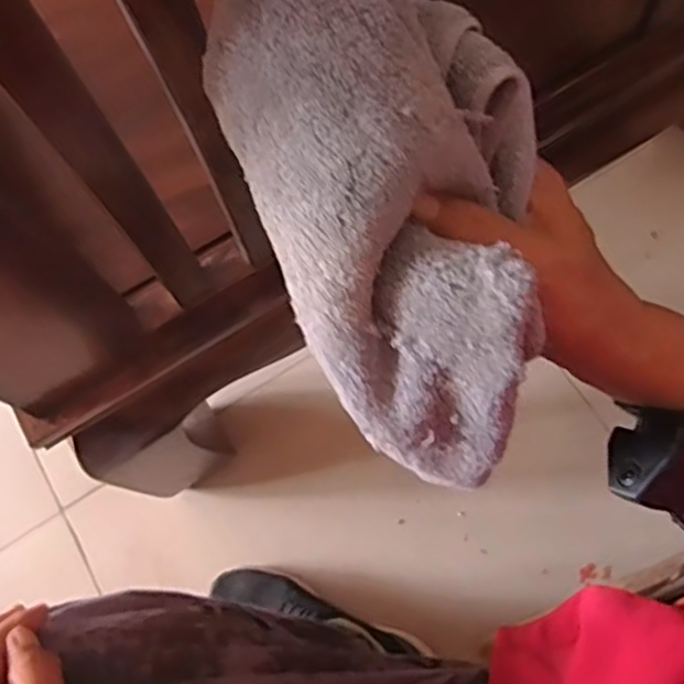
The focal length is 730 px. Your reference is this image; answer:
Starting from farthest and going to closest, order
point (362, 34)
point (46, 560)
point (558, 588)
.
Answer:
1. point (46, 560)
2. point (558, 588)
3. point (362, 34)

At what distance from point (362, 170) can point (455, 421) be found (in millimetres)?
104

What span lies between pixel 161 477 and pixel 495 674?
0.542 m

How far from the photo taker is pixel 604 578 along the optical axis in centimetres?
82.8

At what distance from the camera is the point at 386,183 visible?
0.813ft

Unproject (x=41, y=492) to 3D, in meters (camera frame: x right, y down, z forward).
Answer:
(-0.372, 0.186, 0.943)

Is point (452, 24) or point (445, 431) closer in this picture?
point (452, 24)

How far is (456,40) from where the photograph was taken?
0.869ft

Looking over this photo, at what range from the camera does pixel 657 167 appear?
3.614 feet

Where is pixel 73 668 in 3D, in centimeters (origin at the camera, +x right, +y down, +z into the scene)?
(-13.6, 16.5, 38.9)

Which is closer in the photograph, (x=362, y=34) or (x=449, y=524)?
(x=362, y=34)

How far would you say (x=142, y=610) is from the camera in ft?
1.500

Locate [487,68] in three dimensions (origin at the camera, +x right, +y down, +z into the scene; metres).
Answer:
(0.052, -0.098, 0.257)

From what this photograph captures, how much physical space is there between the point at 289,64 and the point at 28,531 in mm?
840

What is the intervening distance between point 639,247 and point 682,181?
184mm

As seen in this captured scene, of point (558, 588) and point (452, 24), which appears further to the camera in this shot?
point (558, 588)

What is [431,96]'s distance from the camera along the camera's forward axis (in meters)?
0.251

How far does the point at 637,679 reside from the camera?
0.380 metres

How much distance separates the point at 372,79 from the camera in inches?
9.66

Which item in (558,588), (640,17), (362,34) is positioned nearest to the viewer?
(362,34)

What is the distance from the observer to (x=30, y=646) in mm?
385

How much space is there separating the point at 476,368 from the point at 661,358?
0.106 meters

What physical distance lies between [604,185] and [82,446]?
880mm
